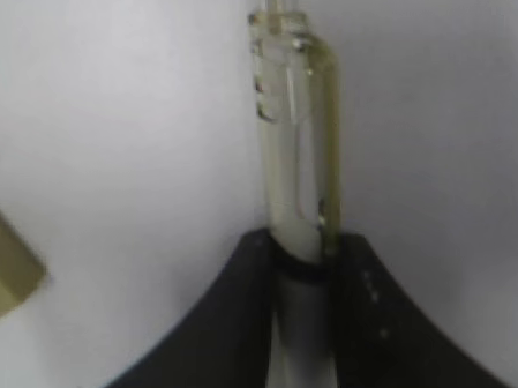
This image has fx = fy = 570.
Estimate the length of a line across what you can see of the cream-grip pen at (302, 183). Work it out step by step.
Actual size ≈ 1.4 cm
Edges: (265, 187), (338, 181)
Apparent size = √((338 - 265)² + (187 - 181)²) = 73 px
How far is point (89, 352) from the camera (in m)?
0.119
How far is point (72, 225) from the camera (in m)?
0.111
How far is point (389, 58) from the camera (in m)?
0.102
